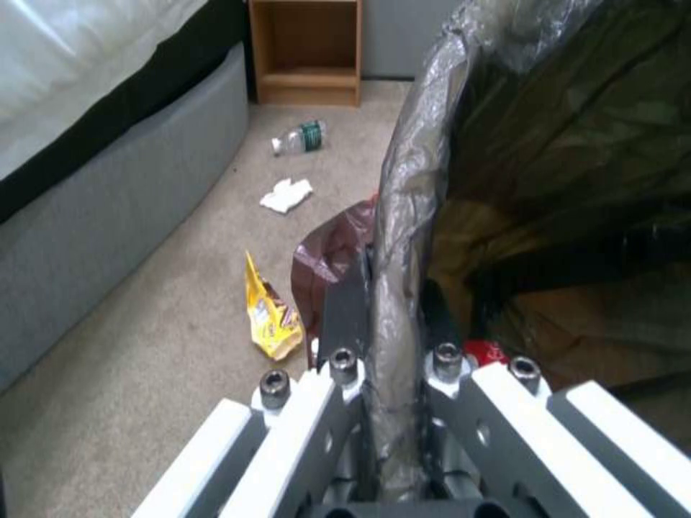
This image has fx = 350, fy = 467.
**How far apart are point (x=368, y=72) and point (x=599, y=198) in real space, point to point? I need it in millimetres. Digits only.**
1491

**How far apart are point (x=246, y=244) and point (x=74, y=221) in real space, point to point? I need it in millimetres. Digits only.**
305

**How far apart are point (x=181, y=183) and point (x=299, y=120) in real space, point to point? I need it in millimetres. Digits only.**
544

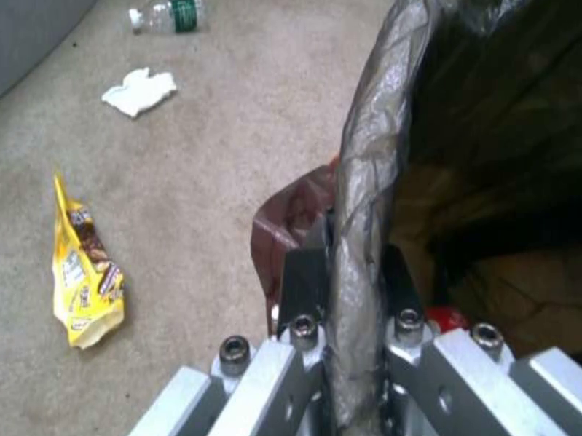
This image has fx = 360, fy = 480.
**How far apart are point (x=32, y=232) and point (x=36, y=414) in real space, point to point? I need it in millimetres. Digits only.**
205

**How far apart are point (x=161, y=86) and point (x=10, y=127) in real space, point to point? I need it in millimetres. Digits only.**
250

**How far apart are point (x=196, y=19) and point (x=6, y=50) in real space, point to point? I need it in millimetres. Digits only.**
386

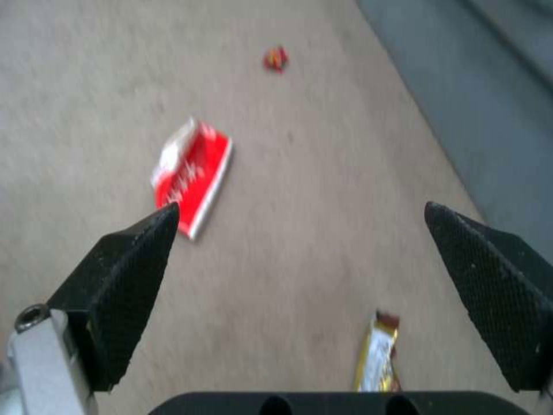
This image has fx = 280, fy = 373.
**How far apart are point (x=62, y=72) and point (x=114, y=80) in real space, point to point? I need it in millimetres. Digits only.**
88

**How far apart are point (x=35, y=61) and point (x=374, y=62) in real space, point to point? I need it in millimetres. Digits only.**
689

**How far apart are point (x=358, y=32) and point (x=139, y=72) in real space, point to point? I need it in millimetres. Digits only.**
525

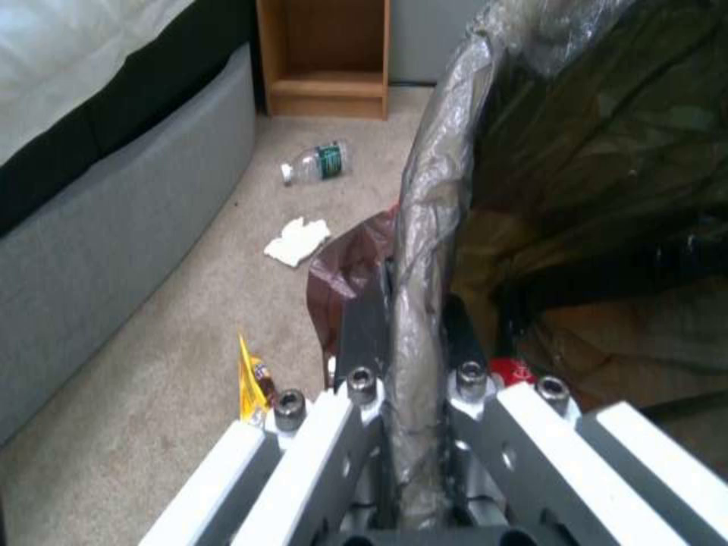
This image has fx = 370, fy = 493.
**How far apart are point (x=189, y=381) and point (x=433, y=35) in real space, point to point? I need it in millimetres. Digits only.**
1201

**How far apart are point (x=154, y=231) and point (x=260, y=125) in real space, point to point? I need it in millimetres. Digits only.**
566

**How far apart are point (x=67, y=427) and point (x=102, y=234) in real space, point to point? I need it in millimetres. Digits only.**
202

